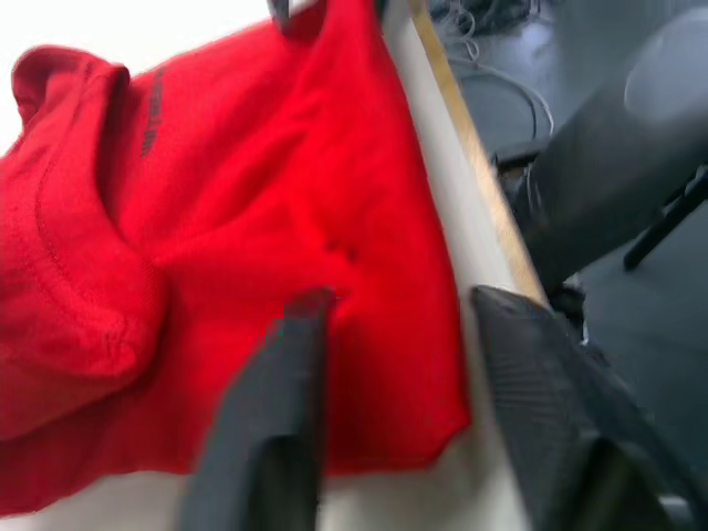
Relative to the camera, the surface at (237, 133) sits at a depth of 14.3 cm.
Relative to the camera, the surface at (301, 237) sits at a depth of 12.2 cm.
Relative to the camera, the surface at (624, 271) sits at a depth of 83.4 cm.
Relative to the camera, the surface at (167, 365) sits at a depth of 11.2 cm.
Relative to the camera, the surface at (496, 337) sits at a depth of 8.1 cm.
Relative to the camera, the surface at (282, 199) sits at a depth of 13.1 cm.
